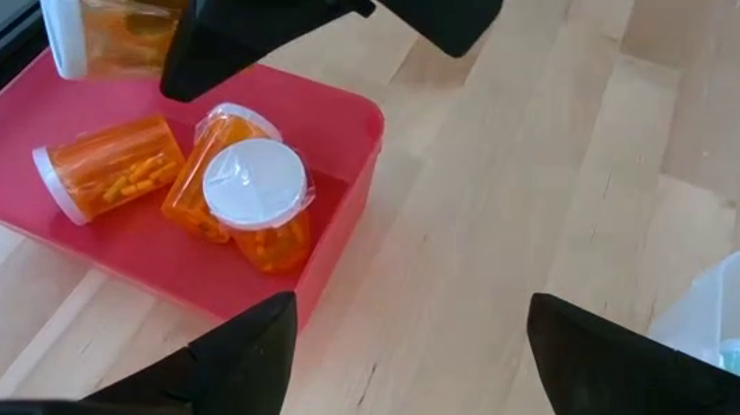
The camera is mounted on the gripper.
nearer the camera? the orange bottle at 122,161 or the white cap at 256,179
the white cap
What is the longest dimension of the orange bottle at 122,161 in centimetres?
6.7 cm
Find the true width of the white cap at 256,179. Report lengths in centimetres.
4.5 cm
